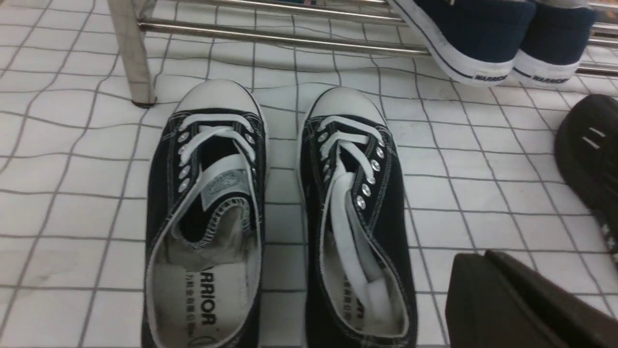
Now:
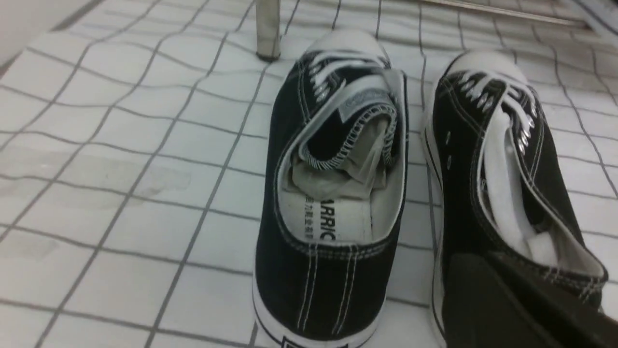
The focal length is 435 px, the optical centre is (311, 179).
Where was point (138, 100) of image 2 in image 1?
[14, 175]
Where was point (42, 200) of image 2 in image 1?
out of view
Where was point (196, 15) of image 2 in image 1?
[67, 58]
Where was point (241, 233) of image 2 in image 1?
[130, 308]
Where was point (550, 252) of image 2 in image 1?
[384, 295]
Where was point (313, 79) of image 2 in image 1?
[180, 152]
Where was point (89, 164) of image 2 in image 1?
out of view
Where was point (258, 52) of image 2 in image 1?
[133, 100]
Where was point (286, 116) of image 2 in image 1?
[157, 198]
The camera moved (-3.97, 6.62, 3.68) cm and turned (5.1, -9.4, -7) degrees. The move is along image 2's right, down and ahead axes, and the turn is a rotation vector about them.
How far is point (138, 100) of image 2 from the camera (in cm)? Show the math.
Same point in image 1: (14, 175)
Lens distortion: small
Corrected for the turn = (14, 175) rotated by (-5.1, 9.4, 7) degrees = (109, 184)
Shift in y = 184 − 100 = 84 px
Pixels from centre = 184 − 179 = 5 px
Depth = (focal length × move down − pixels from centre × move ahead) / shift = (435 × 6.62 − 5 × 3.68) / 84 = (2879.7 − 18.4) / 84 = 2861.3 / 84 = 34.1 cm
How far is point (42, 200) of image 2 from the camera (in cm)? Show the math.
Same point in image 1: out of view, so can't triangulate
Depth by eye ≈ 26.0 cm
